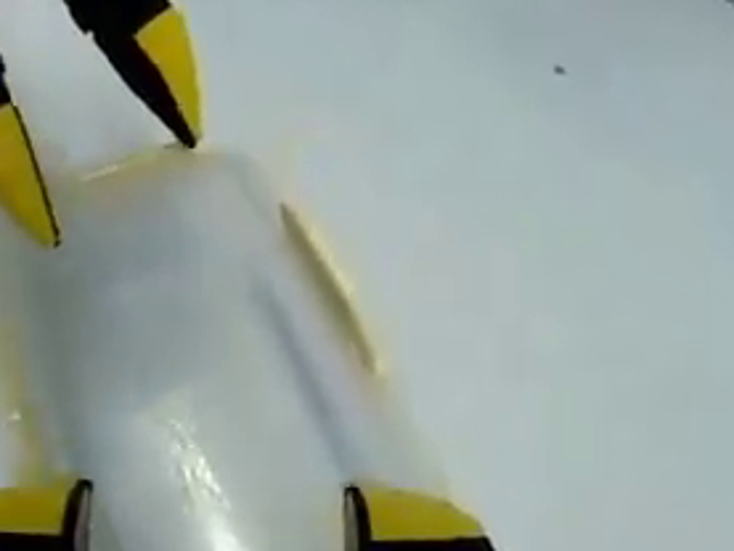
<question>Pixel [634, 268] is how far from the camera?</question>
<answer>Close to 31.6 centimeters.</answer>
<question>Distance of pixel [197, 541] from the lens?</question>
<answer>It's roughly 19.3 centimeters from the lens.</answer>
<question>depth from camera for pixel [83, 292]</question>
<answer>The camera is 24.5 centimeters from pixel [83, 292].</answer>
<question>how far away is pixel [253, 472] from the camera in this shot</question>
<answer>It's roughly 21.3 centimeters from the lens.</answer>
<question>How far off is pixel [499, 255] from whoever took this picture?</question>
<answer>Its depth is about 30.2 centimeters.</answer>
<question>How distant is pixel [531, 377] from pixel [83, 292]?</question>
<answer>22.0 centimeters or so.</answer>
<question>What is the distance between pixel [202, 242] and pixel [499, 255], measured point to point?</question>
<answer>Somewhere around 15.8 centimeters.</answer>
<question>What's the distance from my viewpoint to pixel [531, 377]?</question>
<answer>It's roughly 26.2 centimeters from the lens.</answer>
